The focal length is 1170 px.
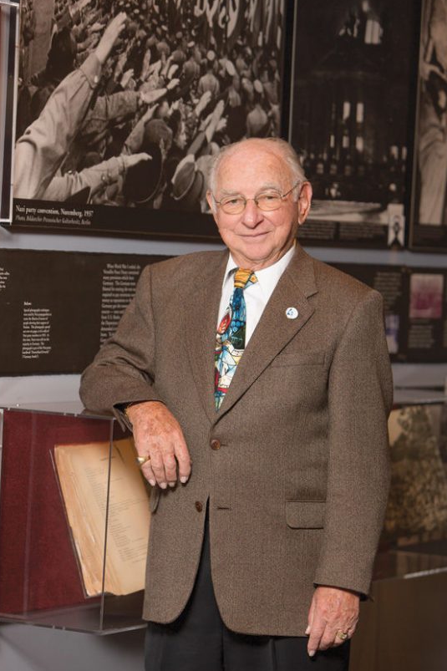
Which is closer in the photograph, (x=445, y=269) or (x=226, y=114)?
(x=226, y=114)

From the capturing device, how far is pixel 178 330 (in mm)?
3112

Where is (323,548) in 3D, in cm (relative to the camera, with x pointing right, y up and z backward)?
(25, -52, -287)

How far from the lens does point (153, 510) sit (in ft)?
10.2

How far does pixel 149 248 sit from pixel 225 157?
1.23 m

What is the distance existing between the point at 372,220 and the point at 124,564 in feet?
6.54

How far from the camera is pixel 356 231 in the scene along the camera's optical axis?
4.83m

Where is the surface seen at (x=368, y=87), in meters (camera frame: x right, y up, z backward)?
(0.60, 1.03, -4.84)

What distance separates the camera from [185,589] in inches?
117

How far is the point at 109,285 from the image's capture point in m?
4.07

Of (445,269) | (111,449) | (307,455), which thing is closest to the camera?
(307,455)

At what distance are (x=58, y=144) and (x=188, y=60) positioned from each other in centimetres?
64

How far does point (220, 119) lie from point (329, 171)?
2.06 feet

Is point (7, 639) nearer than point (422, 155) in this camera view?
Yes

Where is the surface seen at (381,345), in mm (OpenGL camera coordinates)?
(397, -25, -2943)

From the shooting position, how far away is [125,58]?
3957mm

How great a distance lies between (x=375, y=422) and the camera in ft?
9.53

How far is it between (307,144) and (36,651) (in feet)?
7.04

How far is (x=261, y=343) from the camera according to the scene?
2939mm

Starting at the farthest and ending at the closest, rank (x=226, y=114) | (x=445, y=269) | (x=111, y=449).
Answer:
(x=445, y=269)
(x=226, y=114)
(x=111, y=449)

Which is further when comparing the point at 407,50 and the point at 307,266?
the point at 407,50

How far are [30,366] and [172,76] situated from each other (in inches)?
44.7

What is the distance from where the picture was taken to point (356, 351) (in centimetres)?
289
